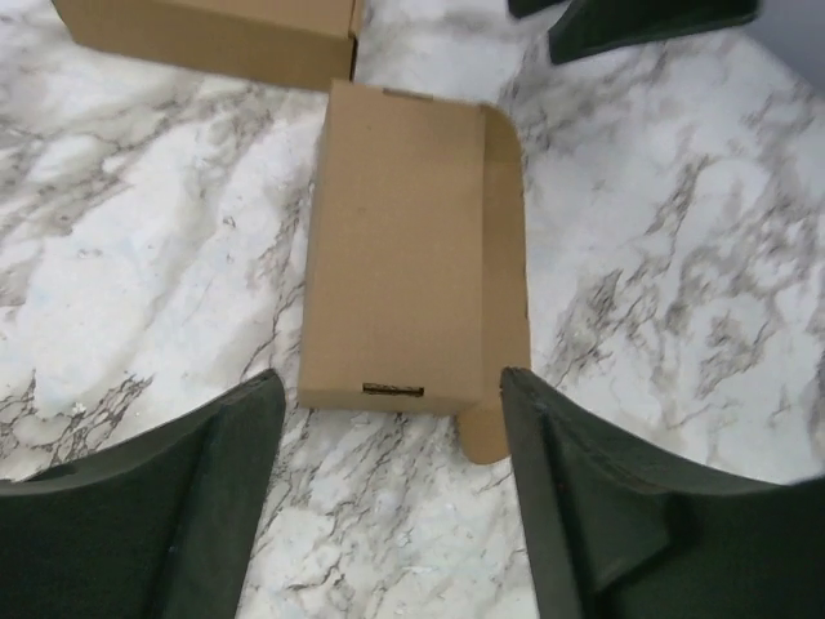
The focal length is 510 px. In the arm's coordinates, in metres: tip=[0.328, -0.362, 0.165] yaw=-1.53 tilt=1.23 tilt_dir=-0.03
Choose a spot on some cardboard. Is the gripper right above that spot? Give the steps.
Cardboard: at (417, 302)
Spot straight below the gripper: (350, 438)
Offset right in the image: about 0.027 m
Offset up in the image: about 0.062 m
Image right, in the arm's axes = (cos(yaw), sin(yaw)) = (cos(-1.53), sin(-1.53)) = (0.041, -0.999)
Image up, in the arm's axes = (-sin(yaw), cos(yaw)) = (0.999, 0.041)
Move = offset right * image right + offset up * image up = 0.027 * (0.041, -0.999) + 0.062 * (0.999, 0.041) = (0.063, -0.024) m
Target = tip + move = (0.328, -0.362) + (0.063, -0.024) = (0.391, -0.386) m
Length of the move = sqrt(0.063^2 + (-0.024)^2) = 0.067 m
Lined up (within 0.02 m)? 0.067 >= 0.02, so no
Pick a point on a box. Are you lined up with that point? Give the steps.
Box: at (299, 44)
Spot straight below the gripper: (350, 438)
Offset right in the image: about -0.044 m
Offset up in the image: about 0.234 m
Image right, in the arm's axes = (cos(yaw), sin(yaw)) = (cos(-1.53), sin(-1.53)) = (0.041, -0.999)
Image up, in the arm's axes = (-sin(yaw), cos(yaw)) = (0.999, 0.041)
Move = offset right * image right + offset up * image up = -0.044 * (0.041, -0.999) + 0.234 * (0.999, 0.041) = (0.232, 0.054) m
Target = tip + move = (0.328, -0.362) + (0.232, 0.054) = (0.560, -0.308) m
Length of the move = sqrt(0.232^2 + 0.054^2) = 0.238 m
Lined up (within 0.02 m)? 0.238 >= 0.02, so no
